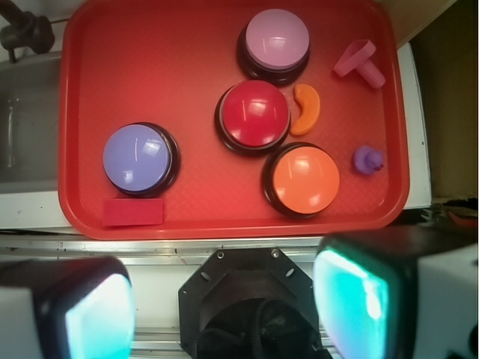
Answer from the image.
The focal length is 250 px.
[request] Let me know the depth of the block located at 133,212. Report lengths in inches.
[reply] 11.1
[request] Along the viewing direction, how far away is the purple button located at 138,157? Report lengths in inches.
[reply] 10.5
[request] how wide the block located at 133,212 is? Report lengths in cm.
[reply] 3.1
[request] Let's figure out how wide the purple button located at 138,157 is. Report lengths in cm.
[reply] 7.5
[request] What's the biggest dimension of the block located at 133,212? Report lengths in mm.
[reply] 67
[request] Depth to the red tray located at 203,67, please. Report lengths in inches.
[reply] 11.9
